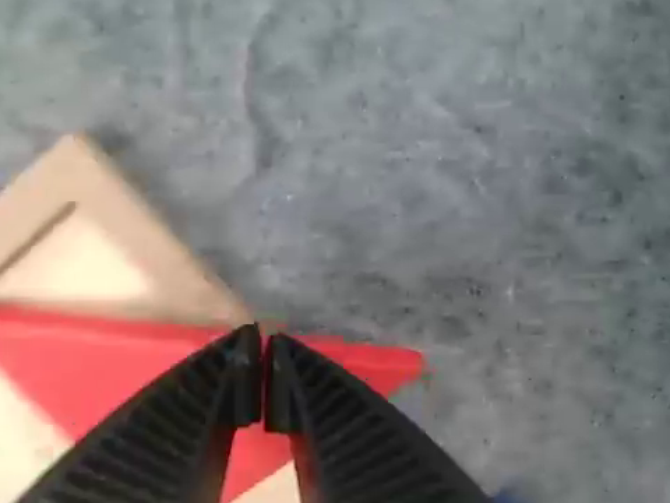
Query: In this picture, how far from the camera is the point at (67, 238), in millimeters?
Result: 133 millimeters
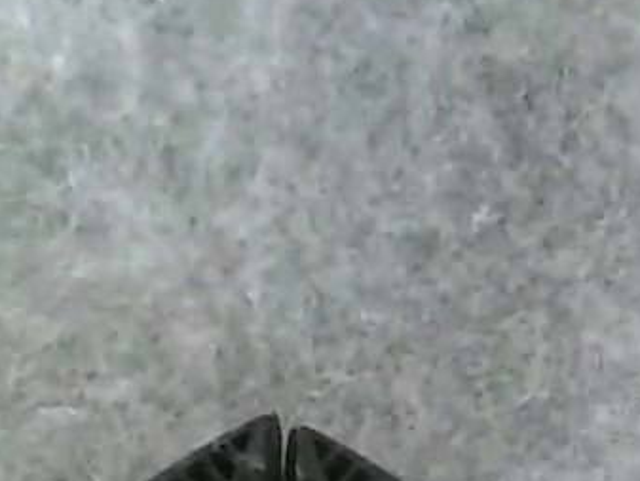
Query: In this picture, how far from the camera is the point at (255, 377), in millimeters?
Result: 127 millimeters
